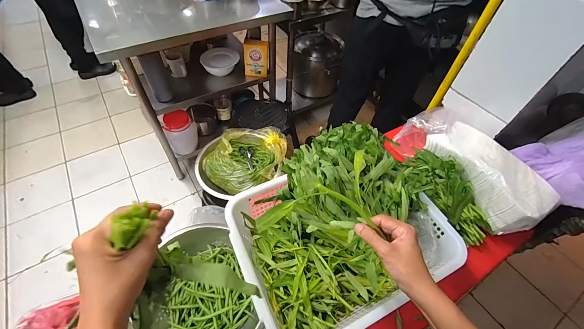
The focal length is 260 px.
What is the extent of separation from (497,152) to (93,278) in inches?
34.41

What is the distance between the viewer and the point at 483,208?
26.59 inches

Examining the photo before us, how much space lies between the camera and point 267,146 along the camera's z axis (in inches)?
43.47

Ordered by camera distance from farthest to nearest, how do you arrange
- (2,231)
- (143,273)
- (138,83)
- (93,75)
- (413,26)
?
(93,75) > (2,231) > (138,83) > (413,26) > (143,273)

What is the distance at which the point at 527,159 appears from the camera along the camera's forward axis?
75.8cm

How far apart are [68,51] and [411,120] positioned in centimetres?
266.2

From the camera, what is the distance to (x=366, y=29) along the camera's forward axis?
3.442 ft

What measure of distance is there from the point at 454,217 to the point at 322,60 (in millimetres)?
1339

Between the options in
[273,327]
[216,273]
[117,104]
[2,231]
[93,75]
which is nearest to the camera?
[216,273]

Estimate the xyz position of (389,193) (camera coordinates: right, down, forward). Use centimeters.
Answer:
(21.5, 6.4, 58.5)

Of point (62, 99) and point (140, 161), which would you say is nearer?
point (140, 161)

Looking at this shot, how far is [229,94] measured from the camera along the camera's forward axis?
1599 millimetres

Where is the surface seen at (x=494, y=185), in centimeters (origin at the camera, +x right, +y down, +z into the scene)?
(48.7, 5.1, 63.4)

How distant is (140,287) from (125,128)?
1.87m

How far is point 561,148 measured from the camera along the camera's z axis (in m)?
0.74

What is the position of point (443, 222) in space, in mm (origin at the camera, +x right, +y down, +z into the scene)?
(332, 126, 578)

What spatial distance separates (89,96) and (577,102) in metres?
2.80

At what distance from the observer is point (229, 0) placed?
1247 mm

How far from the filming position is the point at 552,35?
1.902 ft

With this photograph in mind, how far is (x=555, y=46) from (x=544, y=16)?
0.229ft

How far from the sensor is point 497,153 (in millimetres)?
700

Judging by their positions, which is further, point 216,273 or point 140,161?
point 140,161
